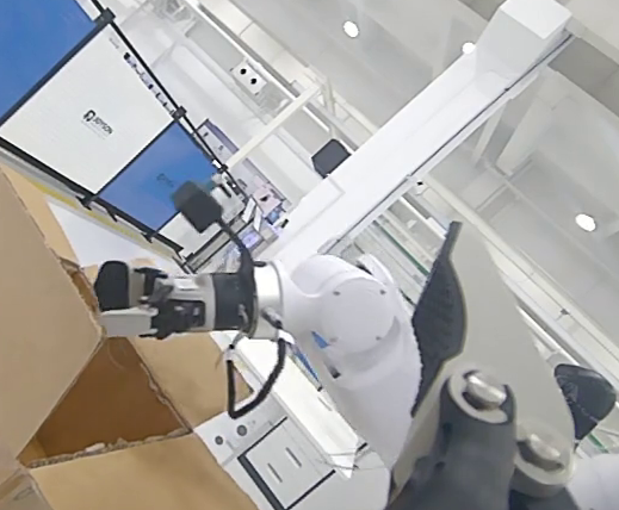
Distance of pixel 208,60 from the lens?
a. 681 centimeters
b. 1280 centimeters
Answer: a
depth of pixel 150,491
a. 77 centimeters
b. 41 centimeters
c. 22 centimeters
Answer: b
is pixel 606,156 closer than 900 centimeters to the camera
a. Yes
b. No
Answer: a
